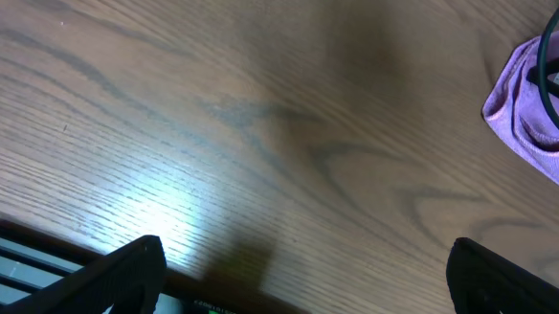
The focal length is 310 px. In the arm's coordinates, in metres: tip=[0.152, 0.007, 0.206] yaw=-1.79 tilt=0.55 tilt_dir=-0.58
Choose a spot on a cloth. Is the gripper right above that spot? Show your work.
Cloth: pixel (516, 117)
Spot straight below the gripper: (254, 186)
Gap right in the picture ≈ 0.302 m
Gap up in the picture ≈ 0.080 m
Picture right, in the arm's axes = (cos(yaw), sin(yaw)) = (cos(-1.79), sin(-1.79)) = (-0.217, -0.976)
Picture up, in the arm's axes = (-sin(yaw), cos(yaw)) = (0.976, -0.217)
Move = gap right × picture right + gap up × picture up = 0.302 × (-0.217, -0.976) + 0.080 × (0.976, -0.217) = (0.013, -0.312) m
Target = tip + move = (0.152, 0.007) + (0.013, -0.312) = (0.165, -0.305) m
Length of the move = √(0.013² + (-0.312)²) = 0.312 m
Lined up (within 0.02 m)? 0.312 ≥ 0.02, so no
